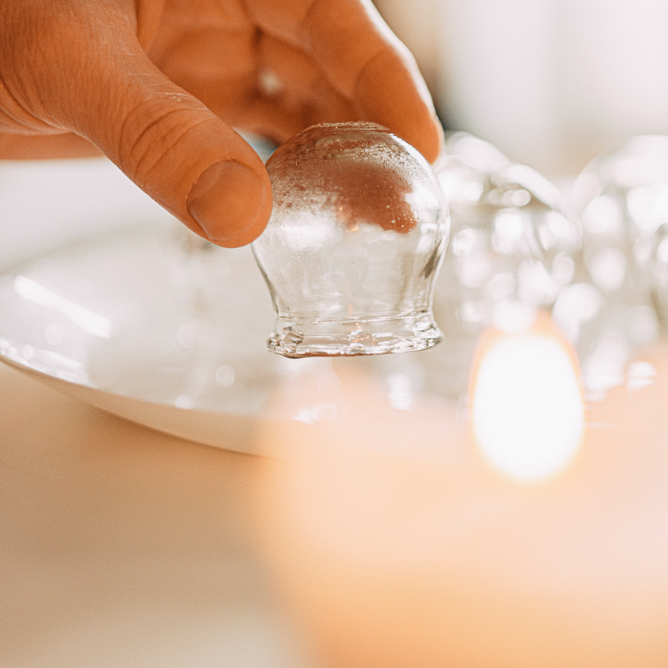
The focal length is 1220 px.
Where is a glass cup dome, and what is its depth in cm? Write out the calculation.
Location: (353, 242)
Edges: (351, 124), (353, 353)
Size in pixels = sqrt((353 - 351)**2 + (353 - 124)**2) = 229 px
Physical size ~ 5.0 cm
Depth = focal length * physical size / size in pixels = 1220 * 5.0 / 229 = 26.6 cm
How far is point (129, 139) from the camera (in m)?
0.266
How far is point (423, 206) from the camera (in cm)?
26.6
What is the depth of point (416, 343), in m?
0.271
